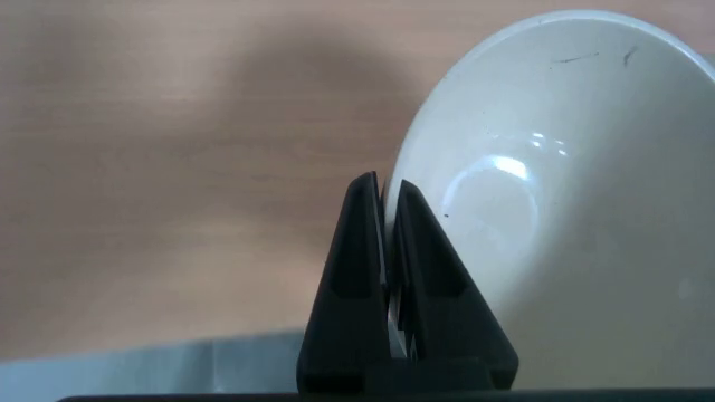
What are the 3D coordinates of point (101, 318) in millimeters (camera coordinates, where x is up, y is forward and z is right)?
(-67, 213, -152)

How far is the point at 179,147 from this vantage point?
233 mm

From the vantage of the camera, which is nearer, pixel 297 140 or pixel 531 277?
pixel 531 277

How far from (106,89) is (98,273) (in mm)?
116

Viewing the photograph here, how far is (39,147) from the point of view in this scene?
220mm

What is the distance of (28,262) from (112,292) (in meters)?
0.050

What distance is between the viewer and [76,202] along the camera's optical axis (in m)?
0.219

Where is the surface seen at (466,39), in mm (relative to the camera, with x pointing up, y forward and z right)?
(129, 281, 84)

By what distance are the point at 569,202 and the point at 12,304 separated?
0.307 meters

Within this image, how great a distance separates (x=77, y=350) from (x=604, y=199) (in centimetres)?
29.4

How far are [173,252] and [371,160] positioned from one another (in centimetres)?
14.1

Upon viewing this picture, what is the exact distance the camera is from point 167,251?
0.737 feet

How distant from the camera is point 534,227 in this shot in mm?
174

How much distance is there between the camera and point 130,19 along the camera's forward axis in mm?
240

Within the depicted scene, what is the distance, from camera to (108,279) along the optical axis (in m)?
0.217

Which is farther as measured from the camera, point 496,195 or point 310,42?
point 310,42

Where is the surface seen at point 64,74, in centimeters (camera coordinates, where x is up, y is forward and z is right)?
(8.4, 22.8, -18.6)

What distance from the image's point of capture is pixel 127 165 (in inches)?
8.93

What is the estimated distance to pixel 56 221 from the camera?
0.710 feet

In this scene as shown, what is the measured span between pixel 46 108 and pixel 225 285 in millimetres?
157
